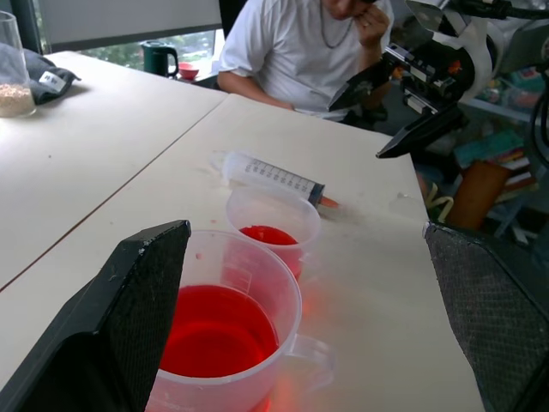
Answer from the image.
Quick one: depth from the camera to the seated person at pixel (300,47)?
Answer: Roughly 95.6 cm.
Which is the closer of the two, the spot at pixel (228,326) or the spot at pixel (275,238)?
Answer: Going with the spot at pixel (228,326).
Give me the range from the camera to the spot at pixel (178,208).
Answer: It's 37.8 cm away.
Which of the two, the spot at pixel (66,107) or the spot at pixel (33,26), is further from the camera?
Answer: The spot at pixel (33,26) is deeper.
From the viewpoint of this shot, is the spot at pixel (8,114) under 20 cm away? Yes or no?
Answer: no
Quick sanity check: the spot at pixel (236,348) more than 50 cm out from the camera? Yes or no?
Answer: no
